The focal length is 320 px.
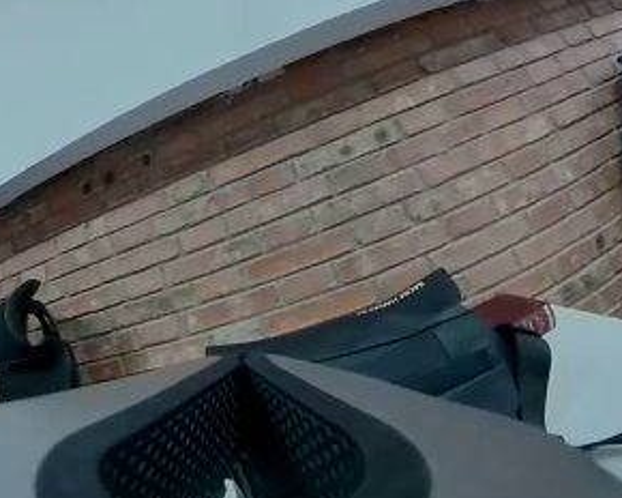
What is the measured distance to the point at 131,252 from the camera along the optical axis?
69.5cm

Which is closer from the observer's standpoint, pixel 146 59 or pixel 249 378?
pixel 249 378

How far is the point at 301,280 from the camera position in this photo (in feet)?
2.210

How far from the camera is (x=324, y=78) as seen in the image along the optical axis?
2.218ft

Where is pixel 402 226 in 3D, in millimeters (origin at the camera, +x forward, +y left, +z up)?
(664, -187, 43)

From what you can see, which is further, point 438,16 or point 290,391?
point 438,16

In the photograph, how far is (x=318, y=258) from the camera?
672 mm

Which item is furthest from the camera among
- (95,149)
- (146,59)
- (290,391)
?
(95,149)

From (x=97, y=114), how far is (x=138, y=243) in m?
0.314

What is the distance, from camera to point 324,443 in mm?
79

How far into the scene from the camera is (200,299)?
0.684 meters

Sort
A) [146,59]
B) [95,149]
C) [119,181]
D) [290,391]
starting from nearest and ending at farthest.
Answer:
[290,391], [146,59], [95,149], [119,181]

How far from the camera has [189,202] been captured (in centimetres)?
69.0

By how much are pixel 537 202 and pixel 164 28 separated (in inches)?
35.15

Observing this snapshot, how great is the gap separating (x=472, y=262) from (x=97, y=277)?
2.820 feet

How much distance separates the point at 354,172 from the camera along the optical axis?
2.201 feet

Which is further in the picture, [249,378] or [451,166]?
[451,166]

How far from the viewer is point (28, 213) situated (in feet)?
2.344

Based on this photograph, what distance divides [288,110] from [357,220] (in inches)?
11.28

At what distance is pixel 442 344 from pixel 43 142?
2.779ft

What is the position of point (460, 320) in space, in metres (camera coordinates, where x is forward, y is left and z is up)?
(0.320, -0.148, -0.073)

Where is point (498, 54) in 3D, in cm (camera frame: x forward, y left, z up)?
(65.4, -46.6, 43.7)

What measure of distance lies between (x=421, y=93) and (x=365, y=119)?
0.468 ft
